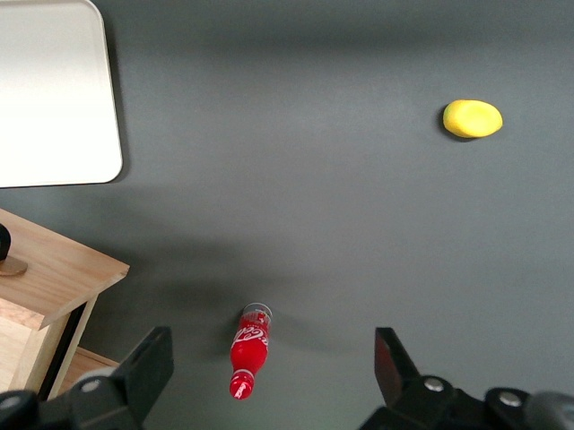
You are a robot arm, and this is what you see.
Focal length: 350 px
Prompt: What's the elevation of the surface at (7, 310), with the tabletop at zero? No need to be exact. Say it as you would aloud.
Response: thirty centimetres

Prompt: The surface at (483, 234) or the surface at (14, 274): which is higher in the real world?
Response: the surface at (14, 274)

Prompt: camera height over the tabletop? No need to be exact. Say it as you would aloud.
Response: fifty-six centimetres

